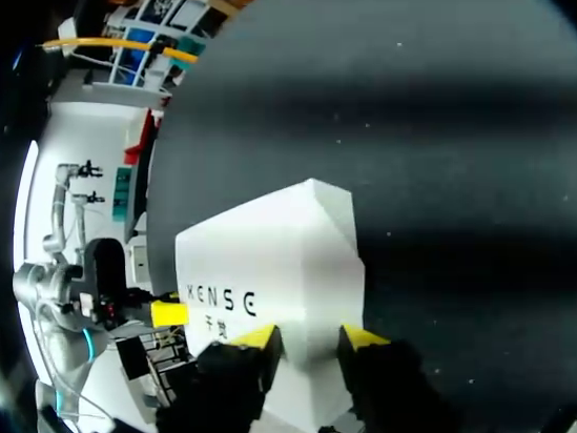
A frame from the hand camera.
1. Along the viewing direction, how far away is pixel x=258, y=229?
12.0 cm
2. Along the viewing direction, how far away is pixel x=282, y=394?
9.4 cm
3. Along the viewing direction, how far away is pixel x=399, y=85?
11.1 cm
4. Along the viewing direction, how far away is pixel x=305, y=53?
17.5 cm
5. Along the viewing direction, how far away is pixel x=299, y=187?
10.5 cm
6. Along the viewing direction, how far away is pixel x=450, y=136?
9.1 cm
